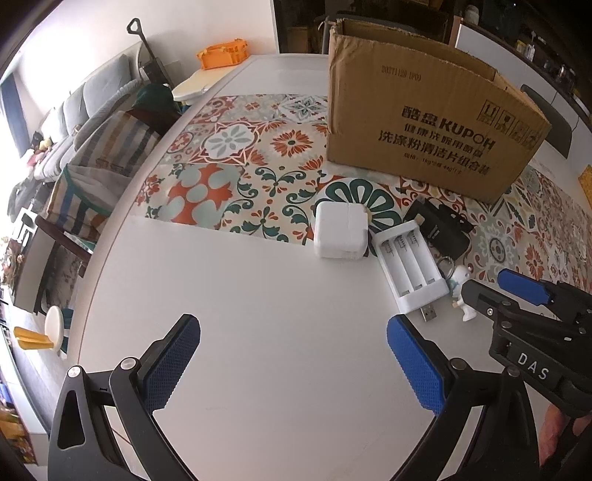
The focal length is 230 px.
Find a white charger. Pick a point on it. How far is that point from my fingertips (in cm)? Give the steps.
Where the fingertips would meet: at (293, 311), depth ≈ 13.1 cm
White charger: at (340, 222), depth ≈ 18.3 cm
Ahead = object depth − fingertip depth = 18.3 − 13.1 = 5.2 cm
Right of the fingertips ≈ 3.8 cm
Down from the fingertips ≈ -5.8 cm
Total distance = √(ahead² + right² + down²) = √(5.2² + 3.8² + (-5.8)²) = 8.7 cm
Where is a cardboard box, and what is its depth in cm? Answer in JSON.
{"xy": [416, 107], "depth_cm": 14.9}
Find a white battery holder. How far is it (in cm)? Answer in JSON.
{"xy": [416, 281], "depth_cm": 17.9}
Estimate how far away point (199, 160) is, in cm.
27.5
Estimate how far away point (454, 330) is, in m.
0.164
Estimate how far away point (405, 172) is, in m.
0.225
